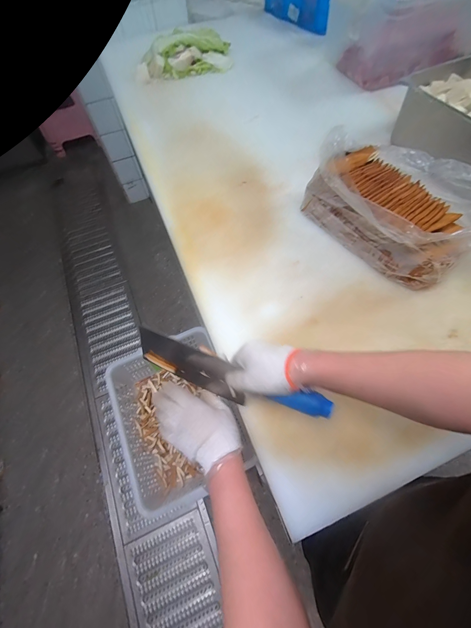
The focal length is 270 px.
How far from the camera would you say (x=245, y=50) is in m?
1.092

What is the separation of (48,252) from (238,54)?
1.410m

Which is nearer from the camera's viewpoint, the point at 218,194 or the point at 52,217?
the point at 218,194

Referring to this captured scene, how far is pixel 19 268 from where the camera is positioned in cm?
153.9

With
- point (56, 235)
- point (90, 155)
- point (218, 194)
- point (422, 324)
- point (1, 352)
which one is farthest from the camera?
point (90, 155)

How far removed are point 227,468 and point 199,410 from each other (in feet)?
0.293

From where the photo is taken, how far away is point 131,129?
33.35 inches

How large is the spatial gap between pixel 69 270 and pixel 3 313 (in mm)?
381

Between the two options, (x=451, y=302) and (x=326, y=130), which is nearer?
(x=451, y=302)

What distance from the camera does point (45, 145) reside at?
1.926m

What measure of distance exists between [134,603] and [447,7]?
2124 millimetres

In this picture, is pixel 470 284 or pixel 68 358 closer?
pixel 470 284

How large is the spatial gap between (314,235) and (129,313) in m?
1.098

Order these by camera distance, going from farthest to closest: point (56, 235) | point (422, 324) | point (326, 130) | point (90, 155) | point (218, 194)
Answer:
1. point (90, 155)
2. point (56, 235)
3. point (326, 130)
4. point (218, 194)
5. point (422, 324)

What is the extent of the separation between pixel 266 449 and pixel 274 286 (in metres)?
0.300

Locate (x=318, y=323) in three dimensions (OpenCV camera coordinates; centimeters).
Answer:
(15.9, 1.7, 52.3)

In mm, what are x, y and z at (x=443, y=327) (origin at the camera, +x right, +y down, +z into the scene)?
(384, 25, 506)

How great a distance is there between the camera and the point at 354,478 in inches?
15.93

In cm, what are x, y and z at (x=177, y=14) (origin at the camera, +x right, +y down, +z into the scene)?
(-24.5, -127.1, 116.4)

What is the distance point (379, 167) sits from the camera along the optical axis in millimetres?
566

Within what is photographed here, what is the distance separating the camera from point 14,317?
1421 mm

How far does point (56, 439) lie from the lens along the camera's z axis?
3.878 feet

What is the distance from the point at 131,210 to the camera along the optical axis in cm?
172.1
